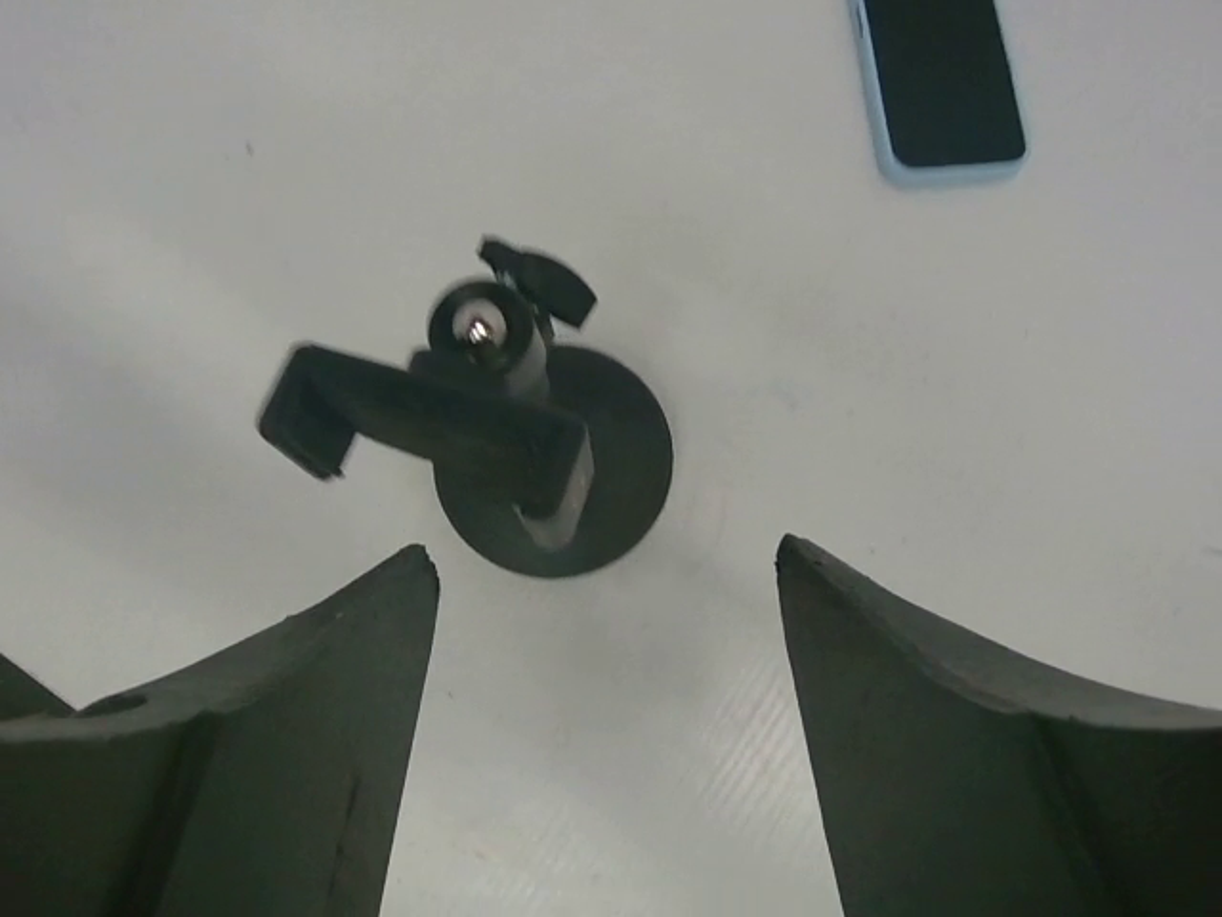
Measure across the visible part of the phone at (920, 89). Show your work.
True size ~ 7.5 cm
Endpoints: (867, 98), (1011, 75)
Apparent size = sqrt((1011 - 867)**2 + (98 - 75)**2) = 146 px
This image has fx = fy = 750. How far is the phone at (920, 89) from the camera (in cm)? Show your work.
Depth = focal length * true size / apparent size = 750 * 7.5 / 146 = 38.5 cm
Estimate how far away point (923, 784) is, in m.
0.081
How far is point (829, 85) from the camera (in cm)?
39.6
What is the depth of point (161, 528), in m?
0.356
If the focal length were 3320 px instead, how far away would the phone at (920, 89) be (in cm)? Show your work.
Depth = focal length * true size / apparent size = 3320 * 7.5 / 146 = 170.5 cm
